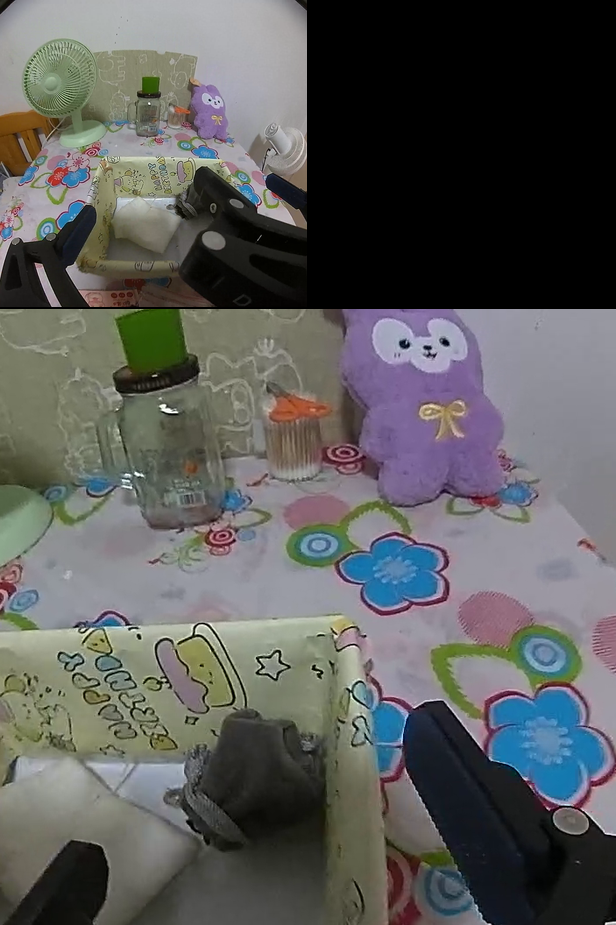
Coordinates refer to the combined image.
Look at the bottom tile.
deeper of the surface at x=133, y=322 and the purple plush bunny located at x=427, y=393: the purple plush bunny located at x=427, y=393
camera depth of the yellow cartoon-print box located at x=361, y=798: 6.1 inches
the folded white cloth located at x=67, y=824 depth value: 8.3 inches
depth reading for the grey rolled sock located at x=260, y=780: 8.1 inches
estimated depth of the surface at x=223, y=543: 17.0 inches
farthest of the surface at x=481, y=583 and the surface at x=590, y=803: the surface at x=481, y=583
